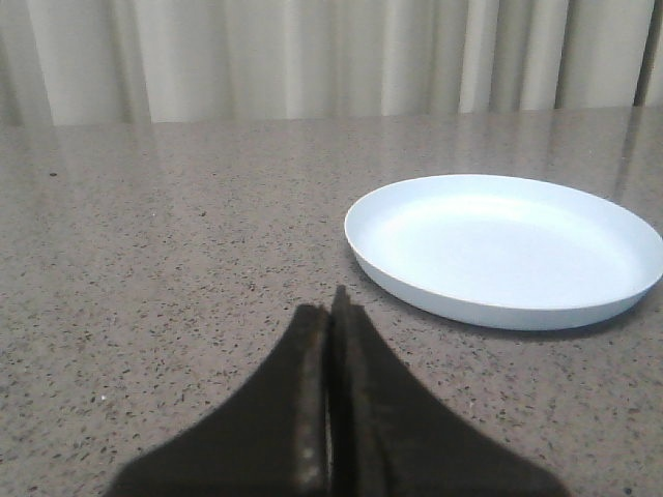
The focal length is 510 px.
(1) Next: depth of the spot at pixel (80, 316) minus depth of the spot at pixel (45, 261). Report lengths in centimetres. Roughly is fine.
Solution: around -6 cm
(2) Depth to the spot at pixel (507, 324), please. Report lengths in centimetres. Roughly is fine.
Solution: around 25 cm
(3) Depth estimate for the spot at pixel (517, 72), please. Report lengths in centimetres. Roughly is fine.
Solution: around 70 cm
